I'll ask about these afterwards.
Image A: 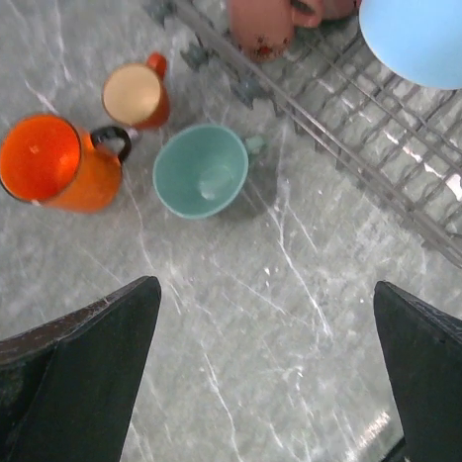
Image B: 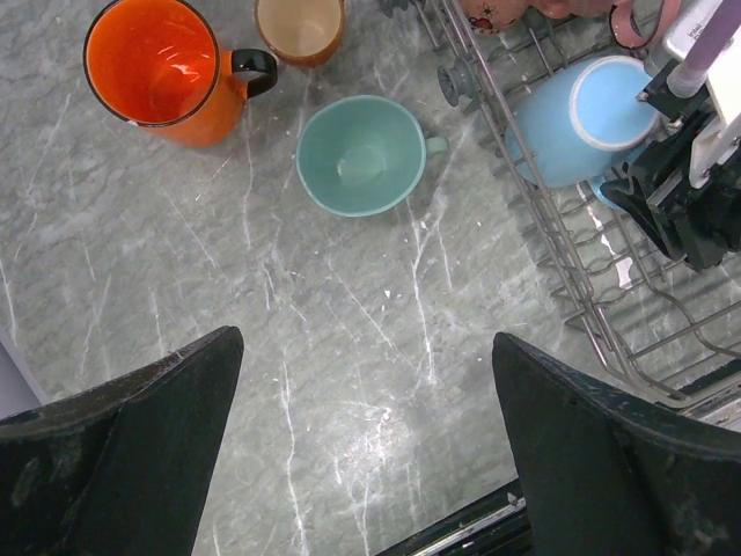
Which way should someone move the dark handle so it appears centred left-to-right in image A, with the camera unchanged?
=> right
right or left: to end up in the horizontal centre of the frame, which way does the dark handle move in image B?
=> right
